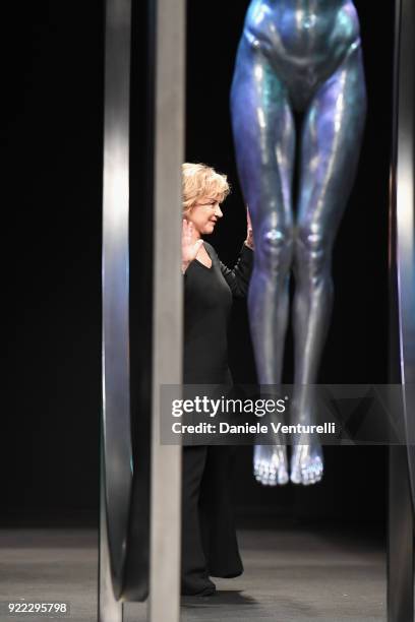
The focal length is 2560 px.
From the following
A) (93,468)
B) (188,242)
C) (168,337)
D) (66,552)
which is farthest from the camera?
(93,468)

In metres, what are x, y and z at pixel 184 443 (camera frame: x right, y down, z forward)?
(-0.04, 0.25, 4.77)

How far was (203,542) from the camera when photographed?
7617 mm

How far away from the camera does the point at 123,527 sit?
5504 mm

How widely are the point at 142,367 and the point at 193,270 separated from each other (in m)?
1.97

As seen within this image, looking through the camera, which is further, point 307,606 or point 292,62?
point 307,606

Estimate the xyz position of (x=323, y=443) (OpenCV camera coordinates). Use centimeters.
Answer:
(24, 27, 522)

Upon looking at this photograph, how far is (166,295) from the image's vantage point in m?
4.45

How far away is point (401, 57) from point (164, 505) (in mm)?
1524

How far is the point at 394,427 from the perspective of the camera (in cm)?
535

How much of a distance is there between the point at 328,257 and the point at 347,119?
0.30m

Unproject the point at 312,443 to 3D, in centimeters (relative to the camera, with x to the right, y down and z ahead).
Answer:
(21, 27, 520)

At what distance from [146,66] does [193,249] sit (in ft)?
5.21

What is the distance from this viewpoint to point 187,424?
4.71 meters

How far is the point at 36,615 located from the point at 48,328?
6147mm

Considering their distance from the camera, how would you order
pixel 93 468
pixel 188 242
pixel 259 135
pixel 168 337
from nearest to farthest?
pixel 168 337 → pixel 259 135 → pixel 188 242 → pixel 93 468

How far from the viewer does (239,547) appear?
33.6 feet

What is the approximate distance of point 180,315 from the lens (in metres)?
4.45

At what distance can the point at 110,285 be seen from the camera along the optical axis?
18.7ft

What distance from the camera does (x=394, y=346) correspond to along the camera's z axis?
549 cm

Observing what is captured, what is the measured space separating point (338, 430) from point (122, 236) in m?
0.80

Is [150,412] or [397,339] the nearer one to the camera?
[150,412]

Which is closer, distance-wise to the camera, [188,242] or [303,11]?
[303,11]
